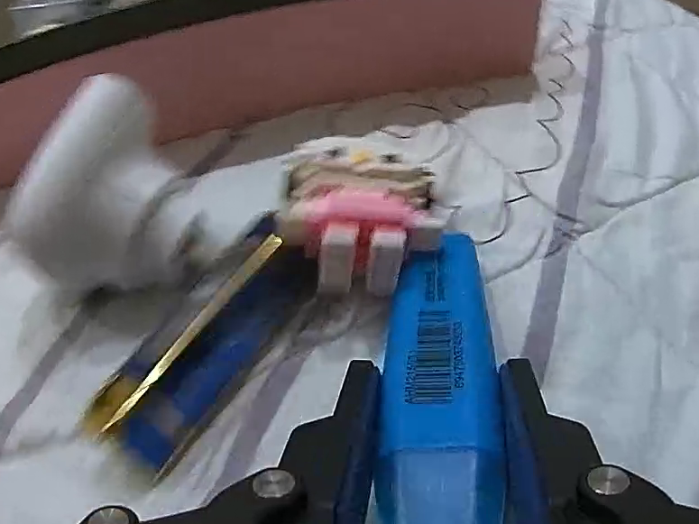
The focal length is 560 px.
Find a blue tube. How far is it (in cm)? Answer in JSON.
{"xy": [438, 455], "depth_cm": 9.3}
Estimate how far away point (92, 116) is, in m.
0.128
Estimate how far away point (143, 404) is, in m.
0.110
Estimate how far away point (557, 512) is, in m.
0.071
